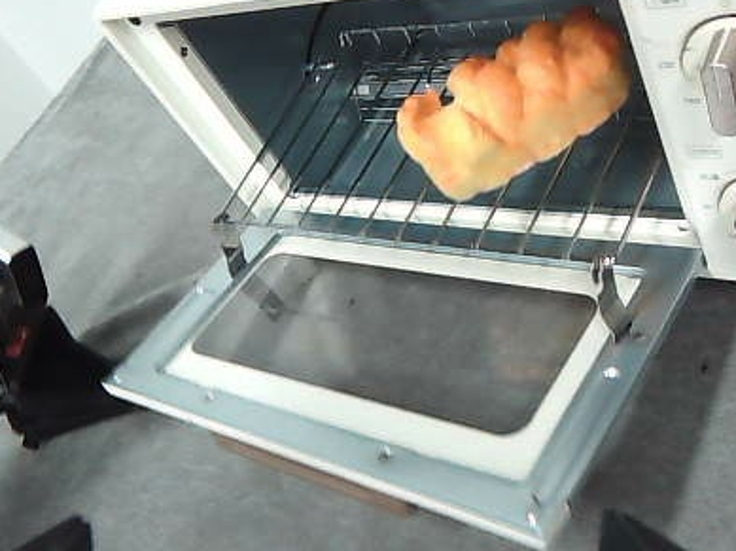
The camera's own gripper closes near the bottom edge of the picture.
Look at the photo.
gripper nearer the oven vs the bread at <553, 82>	the bread
